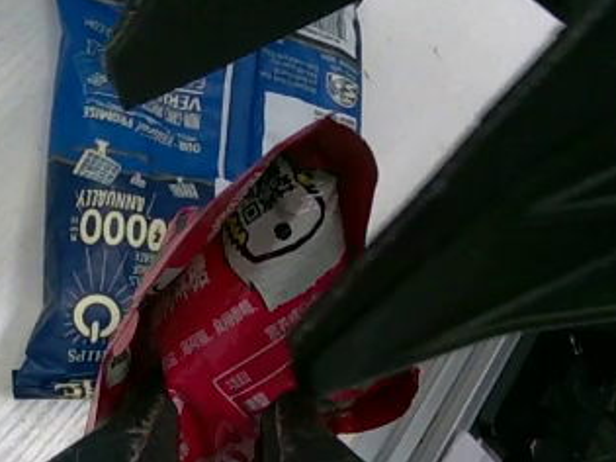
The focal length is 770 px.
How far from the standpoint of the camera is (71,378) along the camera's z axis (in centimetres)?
25.8

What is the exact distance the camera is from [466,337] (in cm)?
10.5

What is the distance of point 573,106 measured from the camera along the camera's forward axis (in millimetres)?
83

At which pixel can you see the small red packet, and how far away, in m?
[241,322], 0.122 m

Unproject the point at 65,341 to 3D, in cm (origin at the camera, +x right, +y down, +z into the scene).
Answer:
(-8.2, 3.7, 25.4)

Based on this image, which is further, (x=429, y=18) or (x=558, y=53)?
(x=429, y=18)

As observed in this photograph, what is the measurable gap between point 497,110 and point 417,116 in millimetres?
318

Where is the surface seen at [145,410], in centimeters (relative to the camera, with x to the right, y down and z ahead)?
(-2.4, 2.7, 11.2)

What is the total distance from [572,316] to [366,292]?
0.114 feet

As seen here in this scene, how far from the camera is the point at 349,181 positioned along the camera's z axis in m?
0.13

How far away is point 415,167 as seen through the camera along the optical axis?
394 mm

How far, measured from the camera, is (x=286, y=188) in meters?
0.13

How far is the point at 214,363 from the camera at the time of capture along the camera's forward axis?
123 millimetres

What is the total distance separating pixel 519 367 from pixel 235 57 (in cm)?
30.1

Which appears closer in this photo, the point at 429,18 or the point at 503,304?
the point at 503,304

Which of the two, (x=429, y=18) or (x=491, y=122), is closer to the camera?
(x=491, y=122)

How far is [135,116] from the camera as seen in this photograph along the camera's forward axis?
28.5 cm

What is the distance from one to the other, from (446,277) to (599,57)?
29 mm
